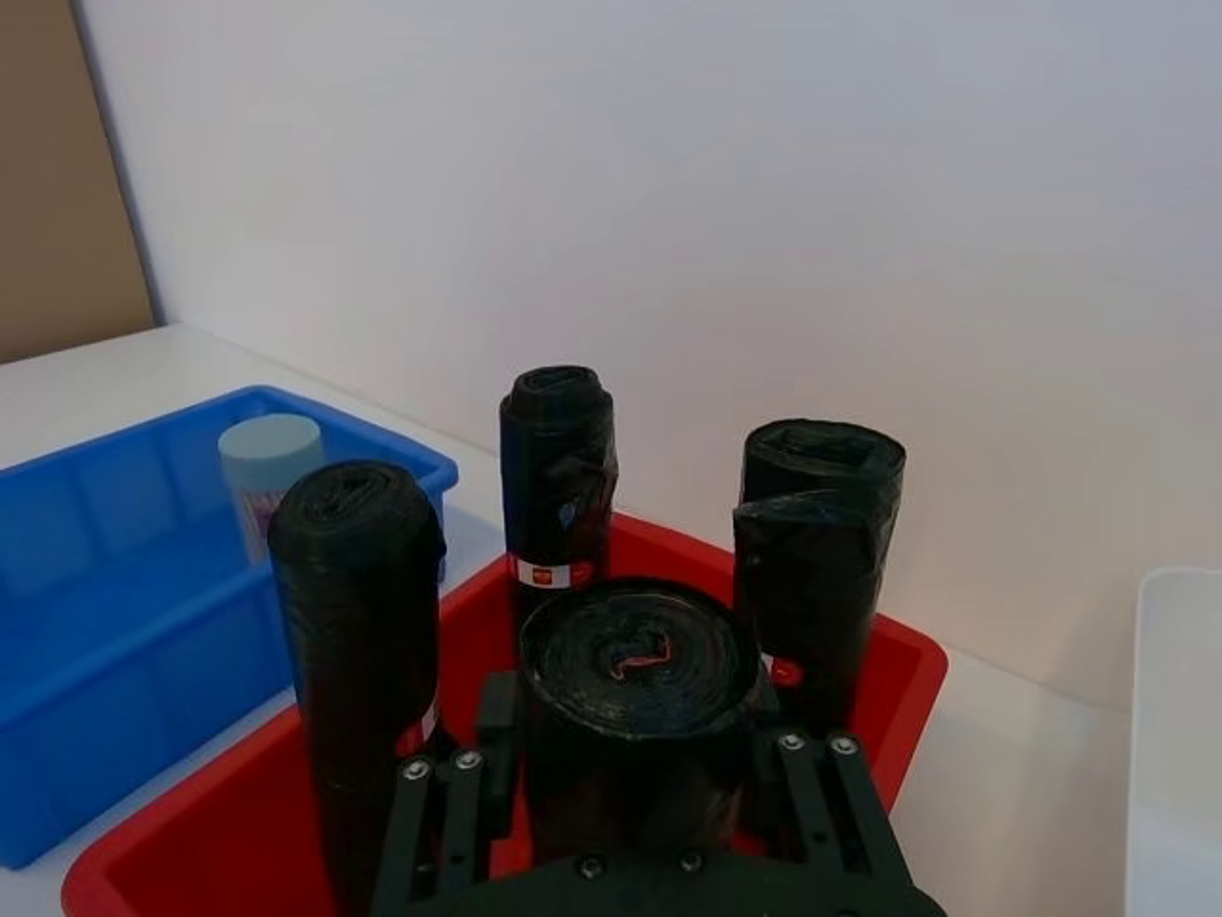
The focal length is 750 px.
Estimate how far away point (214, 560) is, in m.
0.428
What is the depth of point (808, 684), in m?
0.245
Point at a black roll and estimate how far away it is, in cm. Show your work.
Location: (816, 511)
Edges: (735, 562), (878, 586)
Span in the image = √((878 − 735)² + (586 − 562)²) = 145 px
Actual span ≈ 4.4 cm
Depth = focal length × actual span ÷ span in the image = 750 × 4.4 ÷ 145 = 22.8 cm
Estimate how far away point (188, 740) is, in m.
0.310
